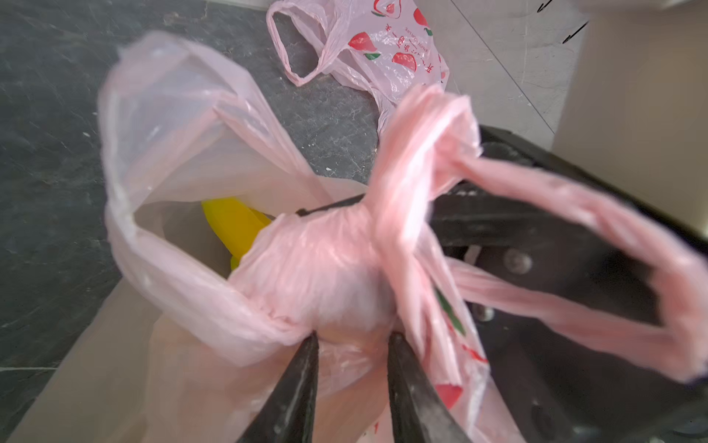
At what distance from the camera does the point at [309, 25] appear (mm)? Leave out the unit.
463
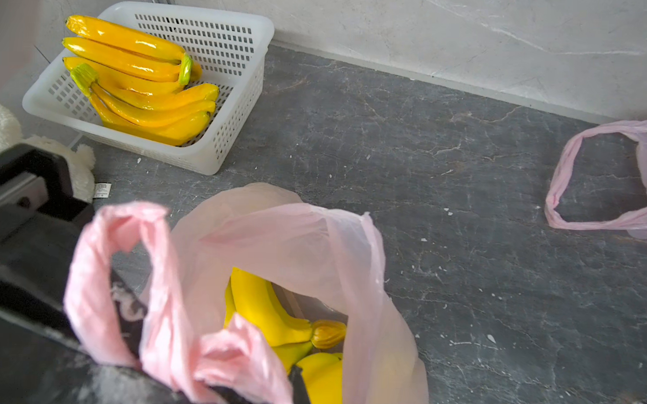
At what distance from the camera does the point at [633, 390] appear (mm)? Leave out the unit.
320
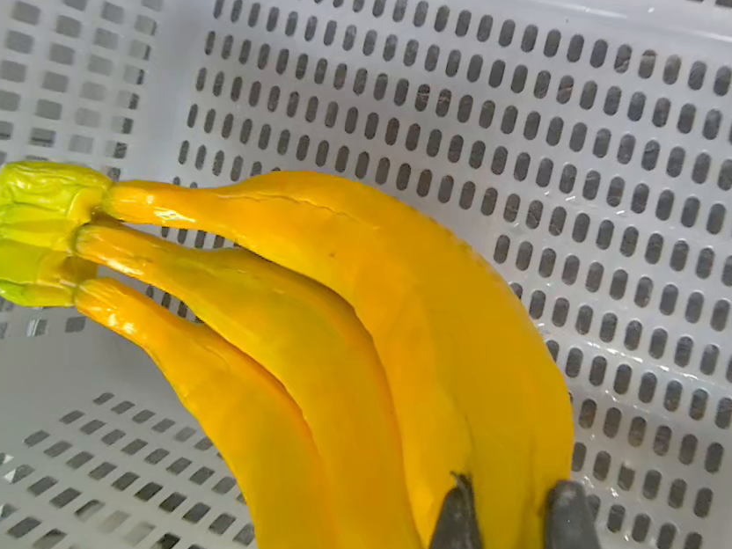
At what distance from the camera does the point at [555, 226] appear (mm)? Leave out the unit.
220
